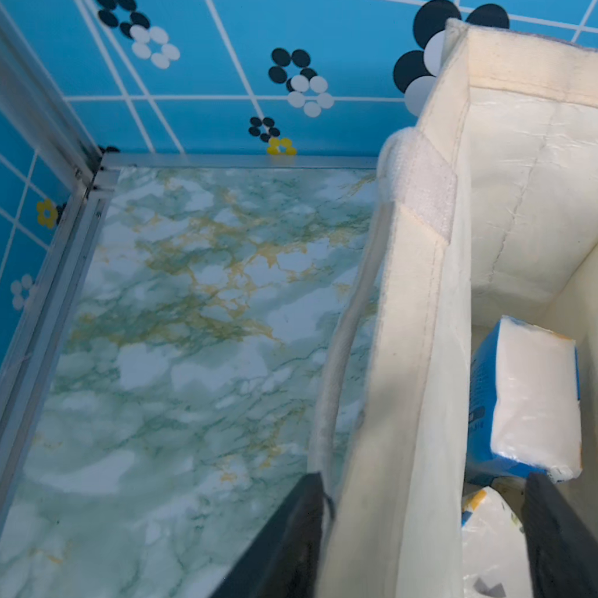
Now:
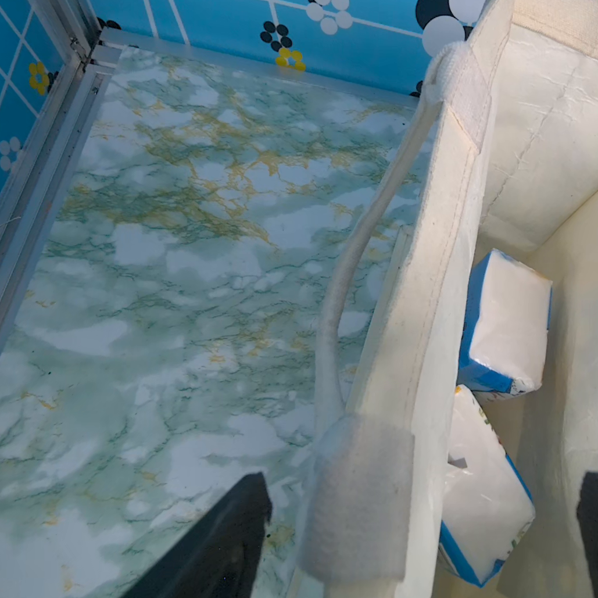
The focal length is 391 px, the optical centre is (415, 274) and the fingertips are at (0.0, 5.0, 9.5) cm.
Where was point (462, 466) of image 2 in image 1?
[499, 595]
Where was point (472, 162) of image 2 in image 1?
[442, 256]
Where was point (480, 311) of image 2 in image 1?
[497, 392]
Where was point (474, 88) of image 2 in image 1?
[432, 174]
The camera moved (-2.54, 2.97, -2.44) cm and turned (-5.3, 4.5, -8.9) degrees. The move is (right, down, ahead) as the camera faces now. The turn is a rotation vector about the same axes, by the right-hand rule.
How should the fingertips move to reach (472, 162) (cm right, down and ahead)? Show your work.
In image 1: (442, 256)
Lens distortion: small, but non-square pixels can throw off triangulation
Depth ≈ 18.5 cm
Right of the camera ≈ 2.7 cm
Down from the camera ≈ -4.9 cm
Offset = (right, down, depth) - fingertips = (2.7, -4.9, 18.5) - (0.0, 5.0, 9.5) = (2.7, -9.9, 9.0) cm
Would the fingertips close on that exact spot? no
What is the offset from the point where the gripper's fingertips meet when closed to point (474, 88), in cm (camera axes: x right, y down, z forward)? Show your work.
In image 1: (432, 174)
Lens distortion: small
Without the rotation = (432, 174) rotated by (5.3, -4.5, 8.9) degrees = (420, 136)
Shift in x = 420 - 474 = -54 px
Pixels from centre = 420 - 415 = 5 px
Depth = (focal length × move right - pixels from centre × move ahead) / shift = (391 × (-2.54) - 5 × (-2.44)) / (-54) = (-993.14 - (-12.2)) / (-54) = -980.94 / (-54) = 18.2 cm
Right of the camera ≈ 2.7 cm
Down from the camera ≈ -8.1 cm
Offset = (right, down, depth) - fingertips = (2.7, -8.1, 18.2) - (0.0, 5.0, 9.5) = (2.7, -13.1, 8.7) cm
Would the fingertips close on that exact spot? no
